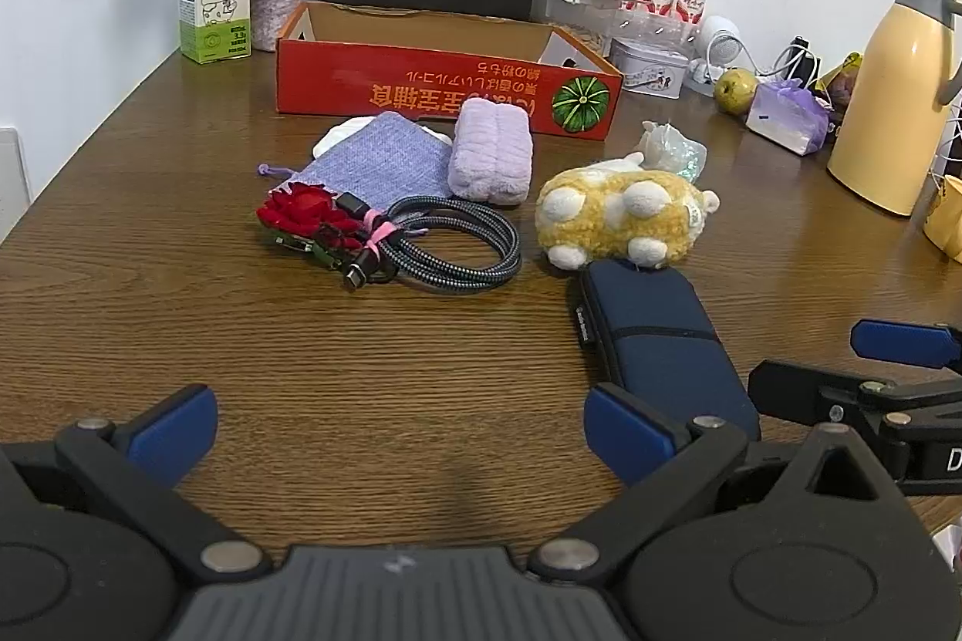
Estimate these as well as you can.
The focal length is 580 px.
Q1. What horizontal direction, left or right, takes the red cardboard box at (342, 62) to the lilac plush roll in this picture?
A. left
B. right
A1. B

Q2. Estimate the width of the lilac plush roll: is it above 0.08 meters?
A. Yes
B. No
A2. B

